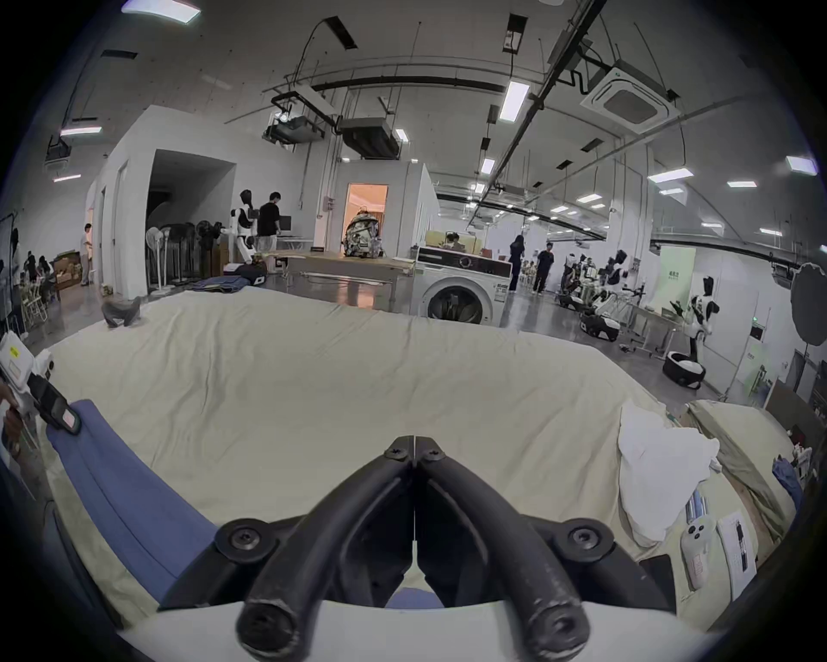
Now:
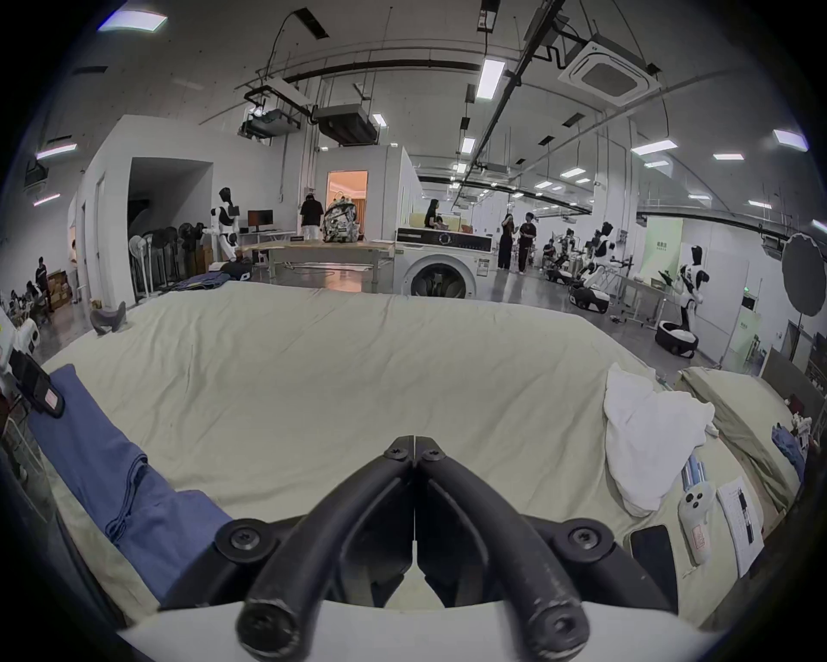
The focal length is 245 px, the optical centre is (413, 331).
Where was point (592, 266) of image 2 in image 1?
[604, 294]
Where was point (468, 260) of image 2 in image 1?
[487, 284]
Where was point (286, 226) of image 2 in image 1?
[303, 233]
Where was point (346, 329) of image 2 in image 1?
[370, 350]
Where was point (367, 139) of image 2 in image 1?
[389, 154]
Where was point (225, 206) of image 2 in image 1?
[245, 208]
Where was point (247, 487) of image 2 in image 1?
[274, 513]
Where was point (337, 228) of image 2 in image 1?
[358, 242]
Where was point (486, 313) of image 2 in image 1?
[506, 342]
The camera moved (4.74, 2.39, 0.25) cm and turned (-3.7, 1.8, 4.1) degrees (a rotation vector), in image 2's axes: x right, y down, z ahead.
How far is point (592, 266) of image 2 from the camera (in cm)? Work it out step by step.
In image 1: (604, 294)
Lens distortion: too large to triangulate
Depth ≈ 346.8 cm
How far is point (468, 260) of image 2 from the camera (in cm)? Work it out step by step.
In image 1: (487, 284)
Lens distortion: small
Corrected for the turn = (487, 284) rotated by (3.7, -1.8, -4.1) degrees = (476, 263)
Shift in x = 476 - 468 = 8 px, too small to triangulate
Depth ≈ 143.1 cm
